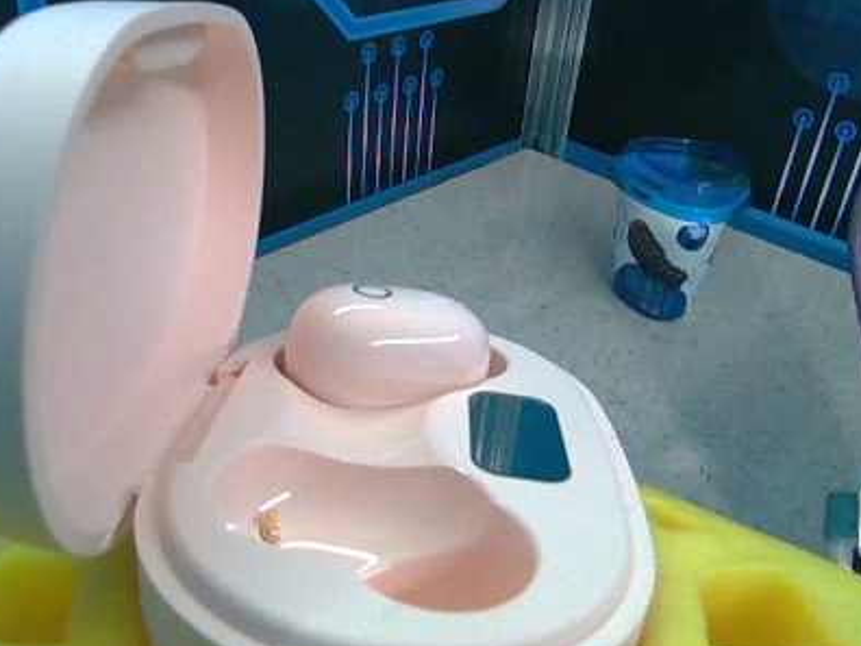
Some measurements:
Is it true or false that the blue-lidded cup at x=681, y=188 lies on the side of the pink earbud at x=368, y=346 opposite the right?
False.
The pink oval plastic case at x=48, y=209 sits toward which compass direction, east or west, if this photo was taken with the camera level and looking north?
West.
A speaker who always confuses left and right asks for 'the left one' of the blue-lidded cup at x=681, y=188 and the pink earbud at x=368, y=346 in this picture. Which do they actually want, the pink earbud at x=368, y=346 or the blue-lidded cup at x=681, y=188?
The blue-lidded cup.
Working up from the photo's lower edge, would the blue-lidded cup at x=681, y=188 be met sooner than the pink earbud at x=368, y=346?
No.
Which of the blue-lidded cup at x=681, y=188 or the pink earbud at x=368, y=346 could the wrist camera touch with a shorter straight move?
The pink earbud.
